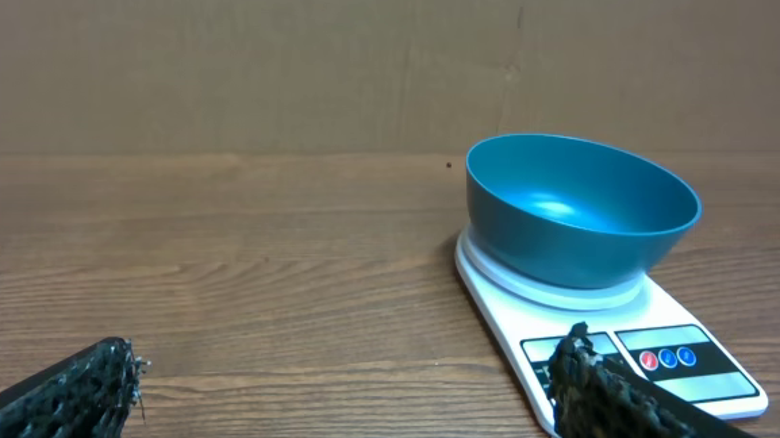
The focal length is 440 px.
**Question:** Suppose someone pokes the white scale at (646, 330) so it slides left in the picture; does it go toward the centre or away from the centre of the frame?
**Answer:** Toward the centre.

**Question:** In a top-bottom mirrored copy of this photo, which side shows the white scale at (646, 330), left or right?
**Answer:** Right.

